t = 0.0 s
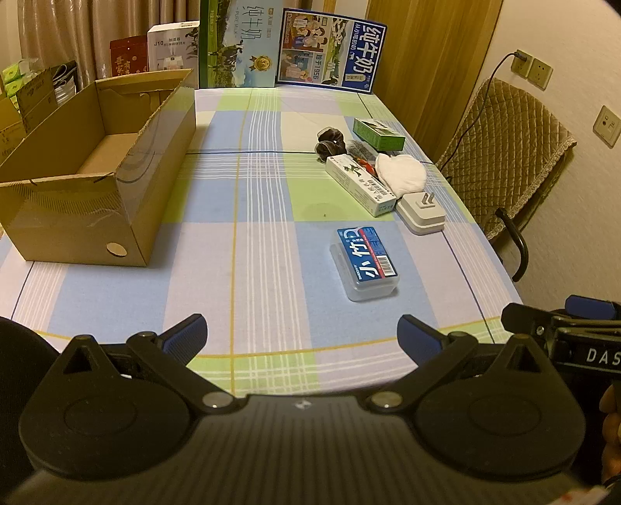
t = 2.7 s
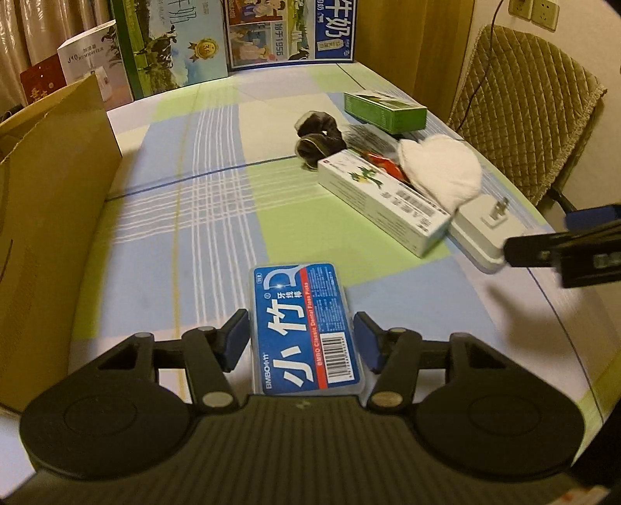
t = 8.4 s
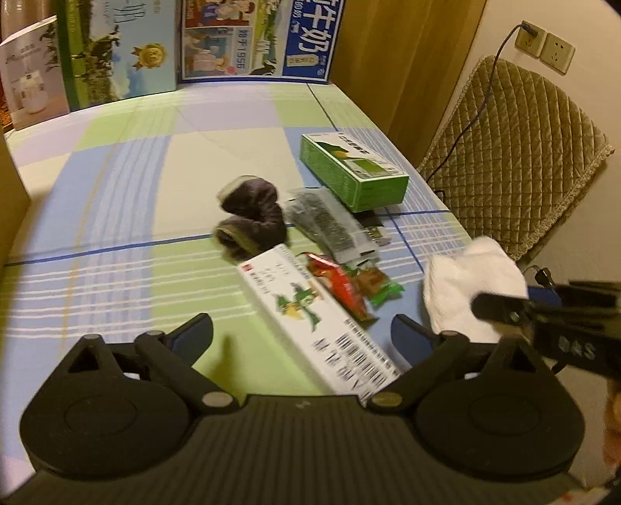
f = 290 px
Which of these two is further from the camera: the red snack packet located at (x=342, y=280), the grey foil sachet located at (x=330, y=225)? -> grey foil sachet
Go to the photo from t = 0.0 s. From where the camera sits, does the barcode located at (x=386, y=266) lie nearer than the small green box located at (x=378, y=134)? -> yep
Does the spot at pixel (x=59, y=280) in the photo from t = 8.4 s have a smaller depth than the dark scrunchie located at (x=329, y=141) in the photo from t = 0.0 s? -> yep
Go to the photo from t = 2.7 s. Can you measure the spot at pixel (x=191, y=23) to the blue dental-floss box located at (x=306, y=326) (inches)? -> 22.0
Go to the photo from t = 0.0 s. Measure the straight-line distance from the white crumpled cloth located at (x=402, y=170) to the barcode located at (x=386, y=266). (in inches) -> 7.7
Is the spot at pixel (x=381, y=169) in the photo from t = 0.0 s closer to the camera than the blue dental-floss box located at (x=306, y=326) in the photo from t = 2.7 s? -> nope
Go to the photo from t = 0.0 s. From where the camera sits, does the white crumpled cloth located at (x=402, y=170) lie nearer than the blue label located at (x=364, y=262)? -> nope
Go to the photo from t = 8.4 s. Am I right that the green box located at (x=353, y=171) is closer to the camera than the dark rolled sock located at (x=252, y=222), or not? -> nope
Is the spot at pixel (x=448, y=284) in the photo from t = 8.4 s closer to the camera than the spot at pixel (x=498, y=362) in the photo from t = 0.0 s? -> nope
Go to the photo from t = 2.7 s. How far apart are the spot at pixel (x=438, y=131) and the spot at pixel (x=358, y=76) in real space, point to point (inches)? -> 9.4
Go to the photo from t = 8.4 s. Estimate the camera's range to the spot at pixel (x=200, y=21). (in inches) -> 13.8
